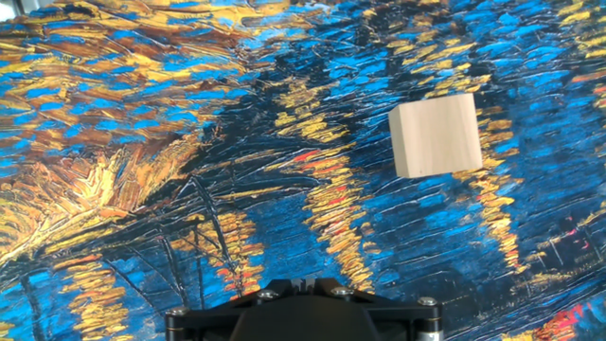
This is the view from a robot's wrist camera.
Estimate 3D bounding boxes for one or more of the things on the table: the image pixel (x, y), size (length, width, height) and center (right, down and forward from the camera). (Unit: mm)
wooden cube: [437, 135], [63, 60, 59], [109, -28, 370] mm

